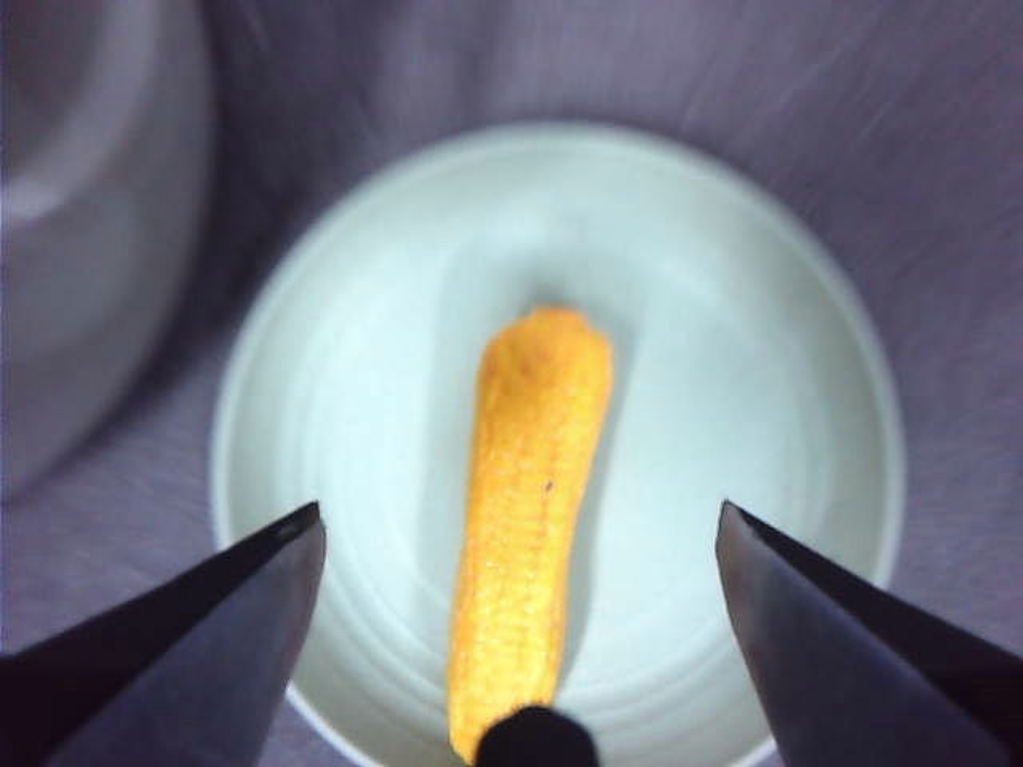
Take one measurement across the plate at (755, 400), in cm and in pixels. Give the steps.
Physical span ≈ 20.0 cm
Endpoints: (214, 445), (902, 445)
Span in pixels = 902 - 214 = 688 px
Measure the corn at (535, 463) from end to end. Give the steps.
Physical span ≈ 11.3 cm
Endpoints: (509, 714), (552, 309)
Span in pixels = √((552 - 509)² + (714 - 309)²) = 407 px
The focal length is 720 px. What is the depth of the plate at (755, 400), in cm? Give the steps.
Depth = focal length · physical span / span in pixels = 720 · 20.0 / 688 = 20.9 cm
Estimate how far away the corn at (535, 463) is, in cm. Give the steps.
Depth = focal length · physical span / span in pixels = 720 · 11.3 / 407 = 20.0 cm
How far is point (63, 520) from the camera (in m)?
0.235
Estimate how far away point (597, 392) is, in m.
0.201
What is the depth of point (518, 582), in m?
0.198
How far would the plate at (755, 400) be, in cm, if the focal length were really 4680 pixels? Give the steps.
Depth = focal length · physical span / span in pixels = 4680 · 20.0 / 688 = 136.0 cm
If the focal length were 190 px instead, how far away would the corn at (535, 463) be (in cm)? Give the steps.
Depth = focal length · physical span / span in pixels = 190 · 11.3 / 407 = 5.3 cm
